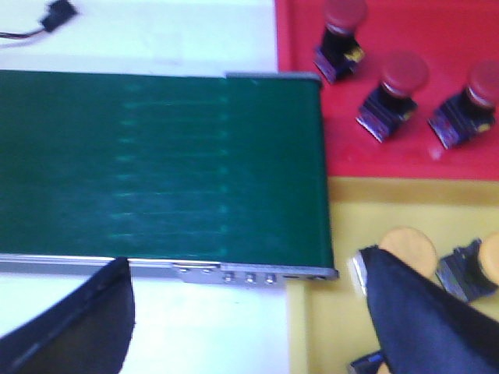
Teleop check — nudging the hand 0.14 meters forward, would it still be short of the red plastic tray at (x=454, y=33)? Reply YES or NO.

YES

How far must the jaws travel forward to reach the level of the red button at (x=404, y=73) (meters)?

0.221 meters

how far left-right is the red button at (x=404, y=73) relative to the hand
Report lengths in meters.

right: 0.121 meters

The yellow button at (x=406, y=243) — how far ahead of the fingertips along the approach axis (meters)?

0.130 meters

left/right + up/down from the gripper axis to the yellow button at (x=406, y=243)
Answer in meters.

right: 0.103 meters and down: 0.061 meters

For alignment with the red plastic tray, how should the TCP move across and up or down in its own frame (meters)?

right: 0.223 meters and up: 0.071 meters

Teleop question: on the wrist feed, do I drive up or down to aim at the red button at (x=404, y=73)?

up

